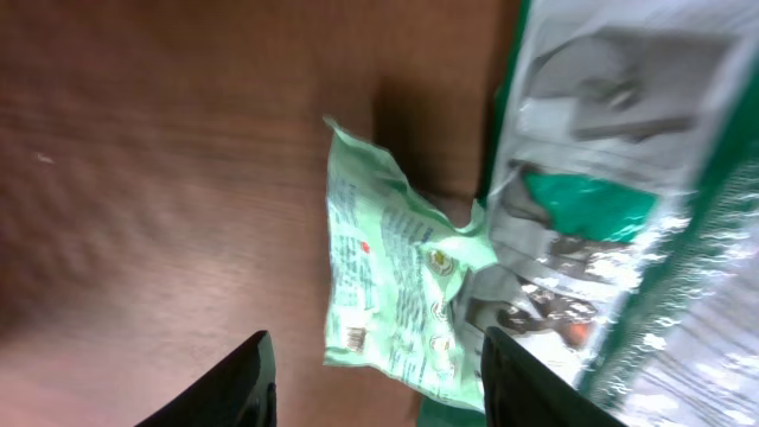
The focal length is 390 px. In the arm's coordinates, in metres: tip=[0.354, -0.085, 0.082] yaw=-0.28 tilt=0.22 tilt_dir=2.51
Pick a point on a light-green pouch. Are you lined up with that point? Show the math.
Light-green pouch: pixel (404, 255)
Spot straight below the gripper: (409, 253)
Gap right in the picture: about -0.003 m
Gap up in the picture: about -0.002 m
Picture right, in the arm's axes = (cos(yaw), sin(yaw)) = (cos(-0.28), sin(-0.28)) = (0.961, -0.276)
Picture up, in the arm's axes = (-sin(yaw), cos(yaw)) = (0.276, 0.961)
Move = gap right * picture right + gap up * picture up = -0.003 * (0.961, -0.276) + (-0.002) * (0.276, 0.961) = (-0.003, -0.001) m
Target = tip + move = (0.354, -0.085) + (-0.003, -0.001) = (0.351, -0.086) m
Length of the move = sqrt((-0.003)^2 + (-0.001)^2) = 0.003 m
Lined up (within 0.02 m)? 0.003 < 0.02, so yes
